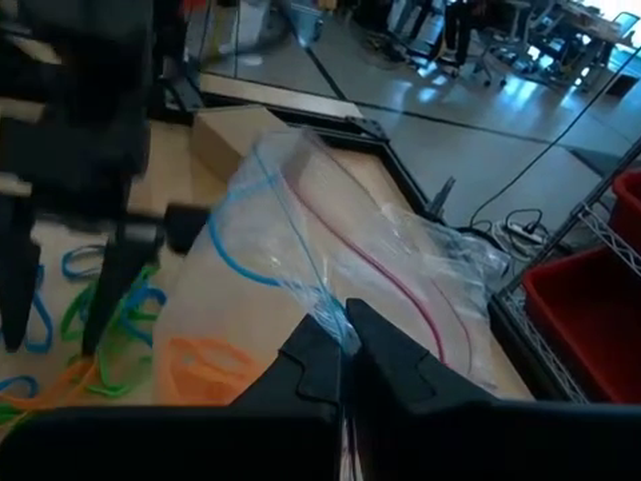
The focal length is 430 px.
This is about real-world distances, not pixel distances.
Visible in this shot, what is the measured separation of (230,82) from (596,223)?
971 millimetres

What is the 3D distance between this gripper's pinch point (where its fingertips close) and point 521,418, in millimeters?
75

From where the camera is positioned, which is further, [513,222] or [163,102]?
[513,222]

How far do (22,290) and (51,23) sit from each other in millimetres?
149

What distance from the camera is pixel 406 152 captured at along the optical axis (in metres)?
2.668

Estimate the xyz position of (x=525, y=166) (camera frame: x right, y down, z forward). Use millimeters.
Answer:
(1439, -522, 3141)

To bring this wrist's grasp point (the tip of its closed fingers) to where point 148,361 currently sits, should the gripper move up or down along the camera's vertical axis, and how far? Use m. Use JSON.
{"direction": "down", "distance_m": 0.069}

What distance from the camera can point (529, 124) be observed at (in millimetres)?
3908

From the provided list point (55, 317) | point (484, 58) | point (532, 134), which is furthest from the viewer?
point (484, 58)

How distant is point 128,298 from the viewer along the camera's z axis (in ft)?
1.103

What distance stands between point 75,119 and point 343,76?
3349mm

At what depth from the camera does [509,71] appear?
4.729m

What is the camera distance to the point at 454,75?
4304mm

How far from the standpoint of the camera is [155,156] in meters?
0.500

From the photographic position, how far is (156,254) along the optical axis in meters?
0.265

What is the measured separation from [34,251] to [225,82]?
20.62 inches

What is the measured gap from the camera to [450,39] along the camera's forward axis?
4276 mm

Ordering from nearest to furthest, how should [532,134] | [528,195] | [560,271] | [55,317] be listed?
1. [55,317]
2. [560,271]
3. [528,195]
4. [532,134]

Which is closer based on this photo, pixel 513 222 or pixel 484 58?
pixel 513 222

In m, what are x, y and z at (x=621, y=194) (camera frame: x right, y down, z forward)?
(0.700, -0.107, 1.046)

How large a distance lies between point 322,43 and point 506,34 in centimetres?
193.4

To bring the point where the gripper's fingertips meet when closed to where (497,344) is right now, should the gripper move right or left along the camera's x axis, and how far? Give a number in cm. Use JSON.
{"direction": "right", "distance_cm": 17.6}

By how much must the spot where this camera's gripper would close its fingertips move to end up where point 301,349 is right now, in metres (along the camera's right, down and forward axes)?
(-0.007, 0.000, -0.035)

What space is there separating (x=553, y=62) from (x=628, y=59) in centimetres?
63.5

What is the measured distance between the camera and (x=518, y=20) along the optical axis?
4.317 m

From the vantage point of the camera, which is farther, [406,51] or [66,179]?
[406,51]

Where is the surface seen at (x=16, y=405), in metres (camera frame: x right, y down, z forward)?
(-0.187, 0.101, 0.253)
